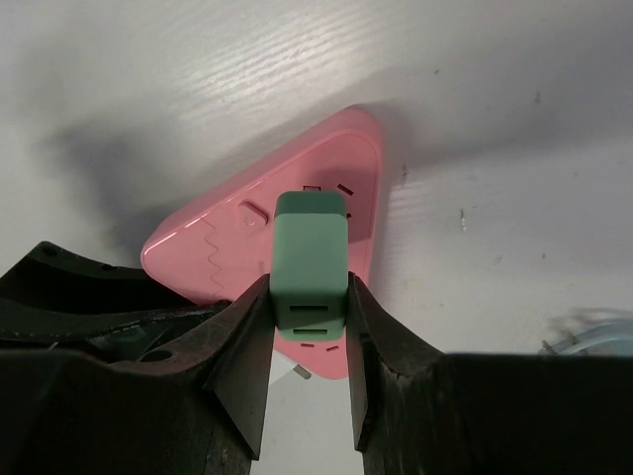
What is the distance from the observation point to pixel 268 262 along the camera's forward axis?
0.187 meters

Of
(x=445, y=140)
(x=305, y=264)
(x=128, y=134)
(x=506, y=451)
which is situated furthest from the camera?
(x=128, y=134)

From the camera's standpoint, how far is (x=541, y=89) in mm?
153

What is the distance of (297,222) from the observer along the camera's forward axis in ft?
0.437

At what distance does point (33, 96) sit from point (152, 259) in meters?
0.133

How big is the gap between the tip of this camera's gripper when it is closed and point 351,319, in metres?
0.040

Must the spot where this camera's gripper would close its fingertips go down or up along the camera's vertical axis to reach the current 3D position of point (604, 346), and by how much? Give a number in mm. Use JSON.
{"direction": "down", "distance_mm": 37}

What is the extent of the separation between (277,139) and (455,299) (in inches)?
5.07

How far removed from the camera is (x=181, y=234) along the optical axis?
179 mm

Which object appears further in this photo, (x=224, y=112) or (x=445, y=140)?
(x=224, y=112)

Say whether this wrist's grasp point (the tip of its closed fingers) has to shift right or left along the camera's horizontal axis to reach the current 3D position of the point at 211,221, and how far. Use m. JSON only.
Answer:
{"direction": "left", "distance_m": 0.045}

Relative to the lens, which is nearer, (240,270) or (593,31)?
(593,31)

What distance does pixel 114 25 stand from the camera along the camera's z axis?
0.190 meters

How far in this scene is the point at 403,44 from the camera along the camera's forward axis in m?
0.159

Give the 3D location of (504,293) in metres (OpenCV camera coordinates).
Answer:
(0.095, 0.030, 0.204)

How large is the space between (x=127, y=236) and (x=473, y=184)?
0.724ft

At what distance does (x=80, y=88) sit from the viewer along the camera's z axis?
8.45 inches

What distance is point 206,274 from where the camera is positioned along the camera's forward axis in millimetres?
196

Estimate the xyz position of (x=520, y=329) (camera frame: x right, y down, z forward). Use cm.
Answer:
(10.8, 5.1, 21.2)

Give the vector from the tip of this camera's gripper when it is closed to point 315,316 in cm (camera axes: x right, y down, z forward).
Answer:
(0.3, 0.3, -4.8)

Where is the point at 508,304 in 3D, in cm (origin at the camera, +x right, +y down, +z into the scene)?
(9.8, 3.7, 20.6)

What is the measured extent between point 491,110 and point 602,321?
12.5cm

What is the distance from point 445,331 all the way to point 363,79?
14.7 cm

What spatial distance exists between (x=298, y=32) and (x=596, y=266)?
0.575ft

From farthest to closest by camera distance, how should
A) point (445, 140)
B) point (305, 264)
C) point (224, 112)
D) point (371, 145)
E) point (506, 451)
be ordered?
point (224, 112) → point (445, 140) → point (371, 145) → point (305, 264) → point (506, 451)

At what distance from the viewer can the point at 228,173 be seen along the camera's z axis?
0.215 m

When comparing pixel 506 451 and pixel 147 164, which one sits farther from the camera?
pixel 147 164
